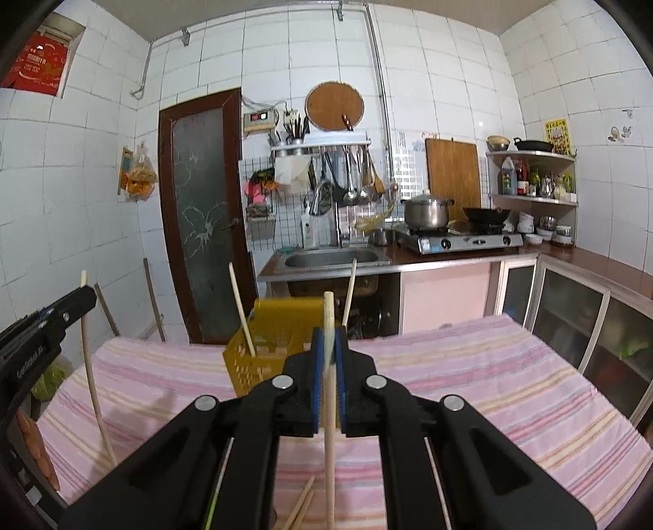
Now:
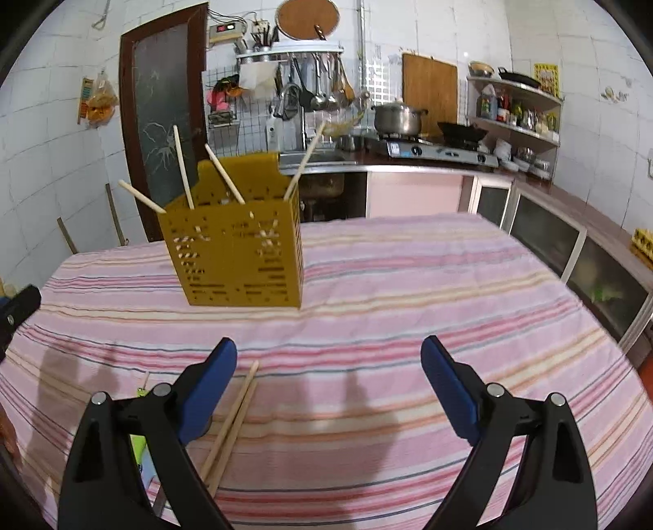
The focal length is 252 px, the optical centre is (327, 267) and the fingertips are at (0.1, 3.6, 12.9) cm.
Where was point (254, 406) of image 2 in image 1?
[311, 509]
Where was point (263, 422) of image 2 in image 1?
[318, 520]
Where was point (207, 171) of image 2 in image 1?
[262, 311]
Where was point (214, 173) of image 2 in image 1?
[269, 313]
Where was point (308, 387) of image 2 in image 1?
[355, 494]
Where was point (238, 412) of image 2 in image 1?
[298, 514]
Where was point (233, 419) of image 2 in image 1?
[294, 518]
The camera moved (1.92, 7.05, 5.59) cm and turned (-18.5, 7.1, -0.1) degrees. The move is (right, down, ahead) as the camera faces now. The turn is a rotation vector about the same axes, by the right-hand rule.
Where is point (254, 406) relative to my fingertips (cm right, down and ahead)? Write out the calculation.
In image 1: (311, 509)
Lens distortion: too large to triangulate
Depth ≈ 18.3 cm
Right of the camera ≈ -6.2 cm
Down from the camera ≈ 11.8 cm
Offset = (right, down, depth) - fingertips = (-6.2, 11.8, 18.3) - (0.1, 3.6, 12.9) = (-6.3, 8.2, 5.4) cm
Would the fingertips close on that exact spot? no
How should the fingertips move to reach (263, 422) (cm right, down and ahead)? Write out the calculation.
In image 1: (318, 520)
Lens distortion: too large to triangulate
Depth ≈ 17.1 cm
Right of the camera ≈ -5.2 cm
Down from the camera ≈ 12.6 cm
Offset = (right, down, depth) - fingertips = (-5.2, 12.6, 17.1) - (0.1, 3.6, 12.9) = (-5.3, 9.0, 4.2) cm
Would the fingertips close on that exact spot? no
